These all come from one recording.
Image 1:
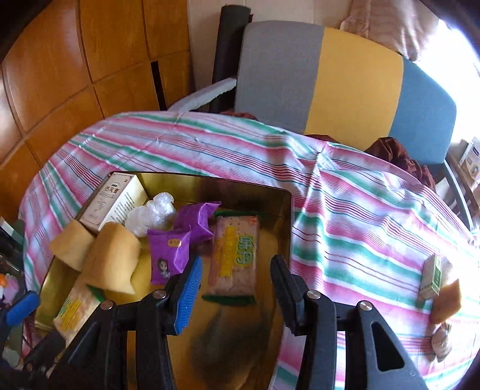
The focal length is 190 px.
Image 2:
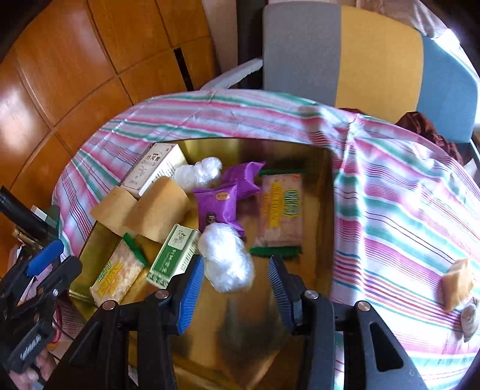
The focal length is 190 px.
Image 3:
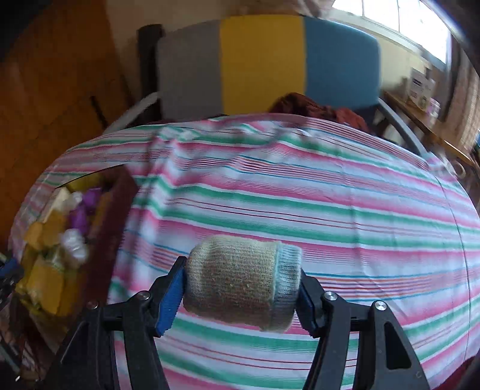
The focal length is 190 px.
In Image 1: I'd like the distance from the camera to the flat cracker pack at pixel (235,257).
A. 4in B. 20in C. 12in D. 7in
D. 7in
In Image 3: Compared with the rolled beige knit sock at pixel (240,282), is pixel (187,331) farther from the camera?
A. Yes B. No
A. Yes
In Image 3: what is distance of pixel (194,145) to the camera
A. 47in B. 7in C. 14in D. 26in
C. 14in
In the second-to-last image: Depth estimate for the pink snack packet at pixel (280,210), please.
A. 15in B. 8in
B. 8in
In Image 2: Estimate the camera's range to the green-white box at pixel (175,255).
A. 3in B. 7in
B. 7in
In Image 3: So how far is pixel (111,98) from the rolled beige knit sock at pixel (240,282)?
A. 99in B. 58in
B. 58in
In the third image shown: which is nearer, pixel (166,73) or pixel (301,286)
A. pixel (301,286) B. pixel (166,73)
A. pixel (301,286)
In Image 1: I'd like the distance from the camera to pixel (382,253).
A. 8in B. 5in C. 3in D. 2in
A. 8in
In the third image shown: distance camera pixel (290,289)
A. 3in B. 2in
A. 3in
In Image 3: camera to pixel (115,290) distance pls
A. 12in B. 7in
B. 7in
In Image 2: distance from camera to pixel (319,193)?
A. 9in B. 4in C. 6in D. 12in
A. 9in
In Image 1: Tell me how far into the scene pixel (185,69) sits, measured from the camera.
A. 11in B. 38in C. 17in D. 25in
B. 38in
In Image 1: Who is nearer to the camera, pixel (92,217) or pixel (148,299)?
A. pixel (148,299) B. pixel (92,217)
A. pixel (148,299)
